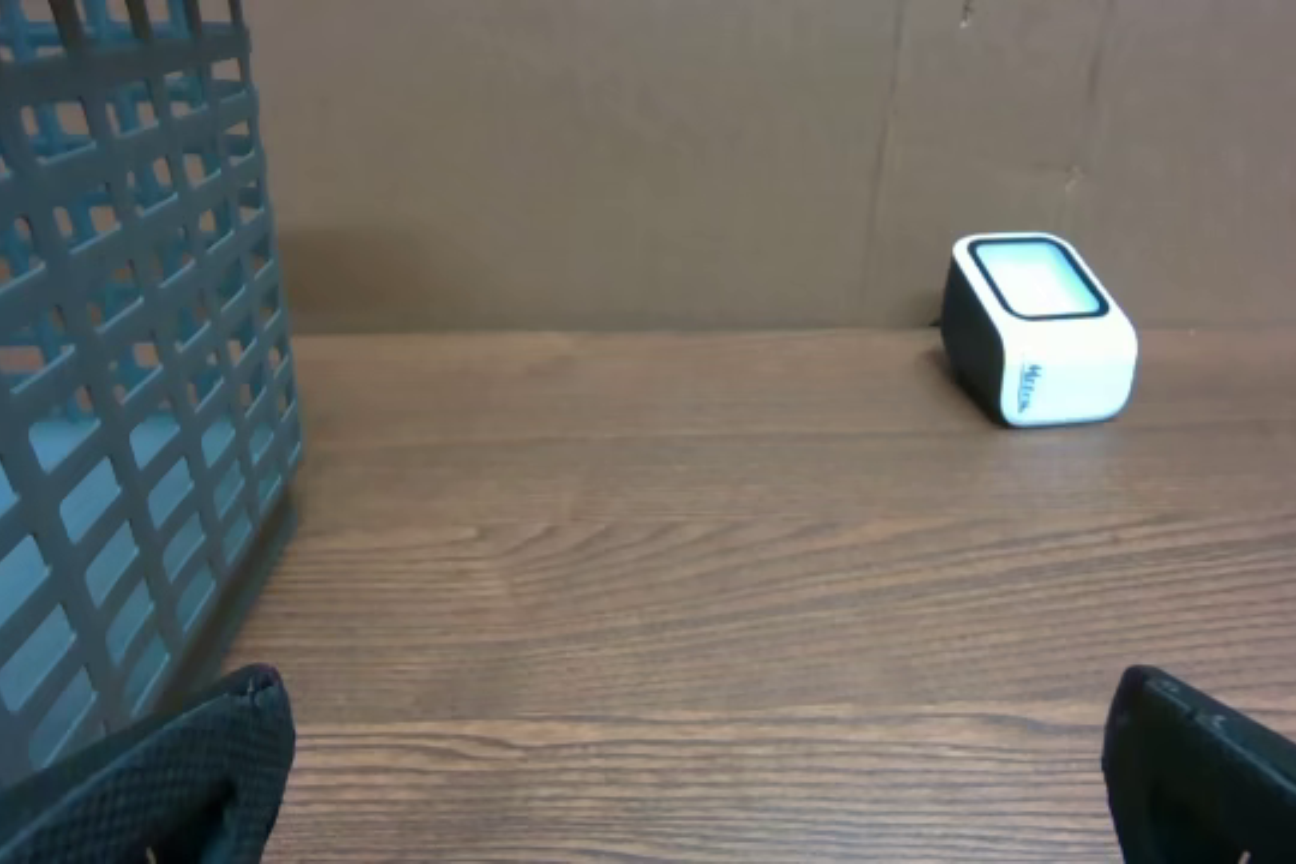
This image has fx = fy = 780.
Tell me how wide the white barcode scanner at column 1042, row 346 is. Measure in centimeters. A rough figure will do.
12 centimeters.
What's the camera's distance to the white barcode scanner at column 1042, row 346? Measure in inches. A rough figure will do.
18 inches.
